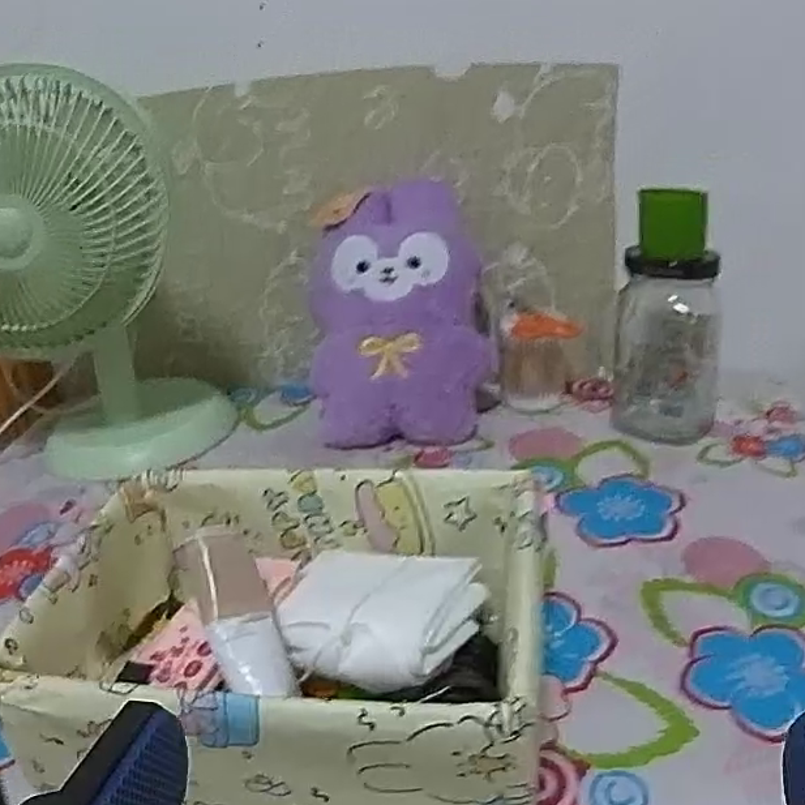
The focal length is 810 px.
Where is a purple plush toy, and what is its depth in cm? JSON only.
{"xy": [392, 283], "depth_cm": 59.0}
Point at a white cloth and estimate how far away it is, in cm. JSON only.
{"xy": [362, 620], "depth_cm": 28.8}
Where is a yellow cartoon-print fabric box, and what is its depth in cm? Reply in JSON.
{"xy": [355, 791], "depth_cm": 24.5}
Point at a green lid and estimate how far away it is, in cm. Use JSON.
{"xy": [673, 213], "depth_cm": 52.6}
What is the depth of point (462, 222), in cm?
62.9
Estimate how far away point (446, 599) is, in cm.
30.7
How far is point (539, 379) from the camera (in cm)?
64.6
